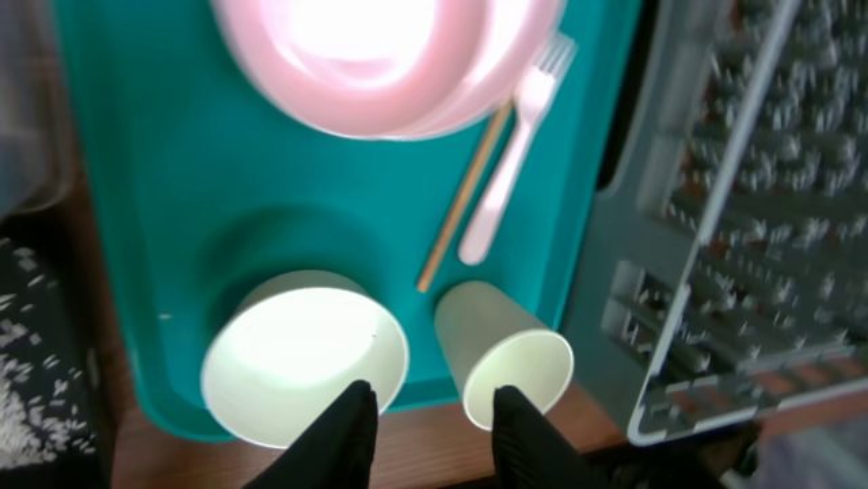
<question>Where is the teal tray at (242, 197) left-right relative to the gripper fingers, and how far? I need it in mm. Use a full sentence.</question>
<answer>To be in line with the teal tray, the fingertips should slide 111 millimetres left.</answer>
<question>relative position of the pale pink plate at (357, 67) wrt fingertips in gripper coords
I need it in mm. Use a full sentence.</question>
<answer>Getting the fingertips onto the pale pink plate at (357, 67) requires moving 42 millimetres left, 54 millimetres up and 186 millimetres forward.</answer>
<question>would 300 millimetres of forward travel leave the gripper short of the teal tray
Yes or no?</question>
<answer>No</answer>
